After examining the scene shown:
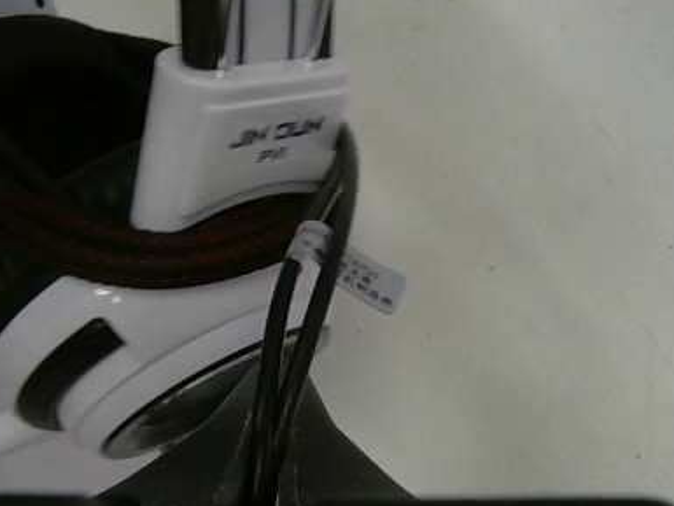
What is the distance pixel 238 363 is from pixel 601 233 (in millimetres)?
203

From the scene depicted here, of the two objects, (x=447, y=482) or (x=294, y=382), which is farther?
(x=447, y=482)

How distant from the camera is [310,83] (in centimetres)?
13.7

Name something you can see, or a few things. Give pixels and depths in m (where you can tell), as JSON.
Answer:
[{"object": "thin dark cord", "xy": [314, 319]}, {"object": "white yoke", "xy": [249, 151], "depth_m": 0.138}]

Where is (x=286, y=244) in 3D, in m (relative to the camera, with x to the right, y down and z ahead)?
(-0.011, -0.002, 0.147)

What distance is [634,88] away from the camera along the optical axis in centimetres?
31.5

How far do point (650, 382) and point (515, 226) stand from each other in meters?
0.09

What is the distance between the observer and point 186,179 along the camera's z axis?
0.13 metres

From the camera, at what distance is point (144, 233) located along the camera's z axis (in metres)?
0.14

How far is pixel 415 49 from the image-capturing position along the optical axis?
0.35 meters

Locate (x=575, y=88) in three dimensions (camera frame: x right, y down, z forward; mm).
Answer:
(108, -75, 323)

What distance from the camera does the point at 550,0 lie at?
34.0 centimetres

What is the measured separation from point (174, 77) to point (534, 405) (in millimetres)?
216

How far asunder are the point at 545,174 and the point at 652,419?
114 millimetres

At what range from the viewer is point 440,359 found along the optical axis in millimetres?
301

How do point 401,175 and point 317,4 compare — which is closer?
point 317,4

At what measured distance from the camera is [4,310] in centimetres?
14.7

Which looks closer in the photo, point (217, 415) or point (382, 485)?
point (382, 485)
